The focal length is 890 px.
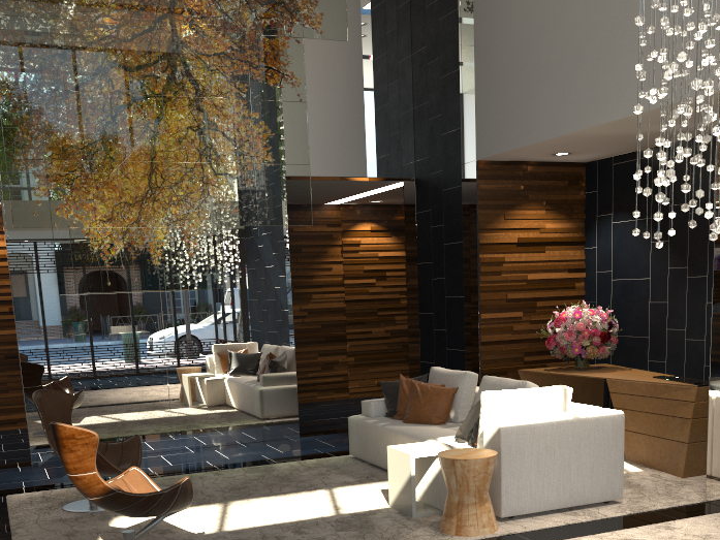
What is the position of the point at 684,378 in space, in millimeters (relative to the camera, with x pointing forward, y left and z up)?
(7513, -2760, -907)

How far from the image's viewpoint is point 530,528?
5.64 meters

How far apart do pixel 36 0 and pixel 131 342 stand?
10.2ft

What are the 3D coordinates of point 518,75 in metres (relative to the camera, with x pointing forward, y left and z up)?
(8.50, -1.42, 1.68)

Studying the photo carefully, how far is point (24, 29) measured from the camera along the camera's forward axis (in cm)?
807

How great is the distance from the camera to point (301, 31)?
9.01 m

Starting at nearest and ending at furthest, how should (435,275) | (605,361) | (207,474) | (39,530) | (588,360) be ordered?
(39,530) < (207,474) < (588,360) < (605,361) < (435,275)

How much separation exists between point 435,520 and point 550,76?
4.06 metres

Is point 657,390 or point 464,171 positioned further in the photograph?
point 464,171

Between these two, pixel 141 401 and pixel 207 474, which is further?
pixel 141 401

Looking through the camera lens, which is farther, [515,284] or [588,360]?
[515,284]

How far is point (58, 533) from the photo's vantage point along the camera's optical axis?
19.8ft

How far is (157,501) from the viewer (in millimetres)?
5136

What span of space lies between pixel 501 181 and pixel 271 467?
3.68m

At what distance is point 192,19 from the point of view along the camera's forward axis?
8619mm

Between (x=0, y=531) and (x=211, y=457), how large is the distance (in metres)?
2.80

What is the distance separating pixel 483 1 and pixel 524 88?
1.13 m

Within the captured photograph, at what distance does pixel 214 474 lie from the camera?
787cm

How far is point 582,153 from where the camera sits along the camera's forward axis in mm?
8982

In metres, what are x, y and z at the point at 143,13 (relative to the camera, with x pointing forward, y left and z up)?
(8.45, 1.88, 2.16)

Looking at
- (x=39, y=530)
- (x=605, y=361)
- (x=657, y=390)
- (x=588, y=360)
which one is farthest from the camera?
(x=605, y=361)

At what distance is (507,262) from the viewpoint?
9300mm

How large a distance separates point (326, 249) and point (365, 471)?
19.0 feet
